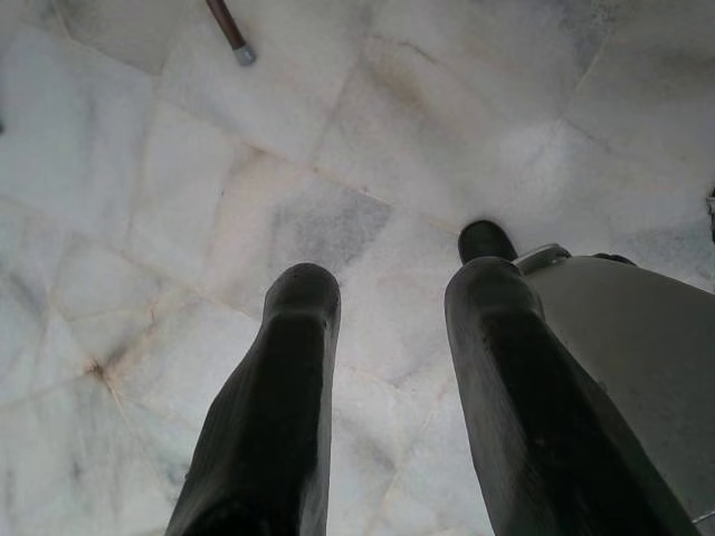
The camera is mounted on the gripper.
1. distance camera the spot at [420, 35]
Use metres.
Roughly 0.58 m.
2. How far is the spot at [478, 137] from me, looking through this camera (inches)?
Approximately 23 in.
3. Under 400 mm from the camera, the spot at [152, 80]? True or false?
False
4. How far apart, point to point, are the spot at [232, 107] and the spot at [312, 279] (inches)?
Best guess: 24 in.
